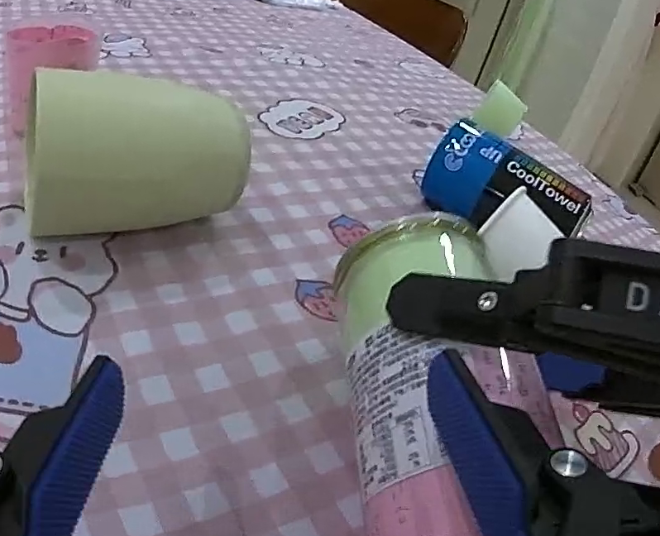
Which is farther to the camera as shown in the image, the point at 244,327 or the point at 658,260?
the point at 244,327

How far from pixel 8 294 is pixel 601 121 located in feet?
8.36

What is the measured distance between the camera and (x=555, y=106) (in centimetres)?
213.3

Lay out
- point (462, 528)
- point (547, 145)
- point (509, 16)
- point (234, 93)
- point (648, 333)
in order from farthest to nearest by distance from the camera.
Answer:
point (509, 16) → point (547, 145) → point (234, 93) → point (462, 528) → point (648, 333)

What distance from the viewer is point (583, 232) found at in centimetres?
42.3

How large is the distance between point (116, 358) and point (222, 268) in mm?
77

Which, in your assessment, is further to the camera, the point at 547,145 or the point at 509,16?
the point at 509,16

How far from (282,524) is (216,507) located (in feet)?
0.07

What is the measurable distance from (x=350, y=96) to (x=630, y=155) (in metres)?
3.17

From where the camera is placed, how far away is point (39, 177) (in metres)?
0.17

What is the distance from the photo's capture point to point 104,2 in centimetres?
54.2

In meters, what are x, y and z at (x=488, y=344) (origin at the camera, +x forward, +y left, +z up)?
(0.137, -0.044, -0.022)

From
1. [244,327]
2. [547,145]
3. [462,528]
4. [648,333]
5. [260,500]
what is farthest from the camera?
[547,145]

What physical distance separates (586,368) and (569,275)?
0.10 m

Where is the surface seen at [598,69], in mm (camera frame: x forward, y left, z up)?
(1917, -1217, 843)

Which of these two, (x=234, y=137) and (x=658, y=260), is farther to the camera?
(x=234, y=137)

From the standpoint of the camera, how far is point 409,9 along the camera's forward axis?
0.94m

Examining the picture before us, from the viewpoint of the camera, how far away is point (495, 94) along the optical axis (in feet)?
1.63

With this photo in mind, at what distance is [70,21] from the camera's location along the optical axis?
45.7 centimetres

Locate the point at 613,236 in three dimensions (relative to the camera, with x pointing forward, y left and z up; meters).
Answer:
(0.443, -0.277, 0.026)

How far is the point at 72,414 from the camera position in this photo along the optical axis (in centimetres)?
8.6

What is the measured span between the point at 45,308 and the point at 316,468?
12.7 centimetres

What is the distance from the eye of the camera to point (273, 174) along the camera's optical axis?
12.94 inches
